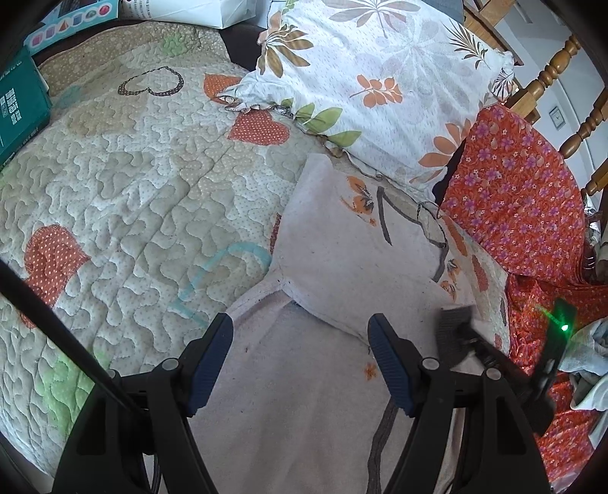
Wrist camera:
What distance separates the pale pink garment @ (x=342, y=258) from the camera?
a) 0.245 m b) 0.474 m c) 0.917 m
a)
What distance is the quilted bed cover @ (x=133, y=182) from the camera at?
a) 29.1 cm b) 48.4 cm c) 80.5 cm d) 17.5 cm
d)
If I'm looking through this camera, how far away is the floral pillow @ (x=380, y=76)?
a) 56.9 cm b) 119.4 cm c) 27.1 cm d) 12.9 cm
c)
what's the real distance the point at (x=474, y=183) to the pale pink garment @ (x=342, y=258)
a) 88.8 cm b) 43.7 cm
b)
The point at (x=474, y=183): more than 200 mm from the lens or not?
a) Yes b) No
a)
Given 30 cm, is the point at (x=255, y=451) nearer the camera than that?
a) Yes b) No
a)
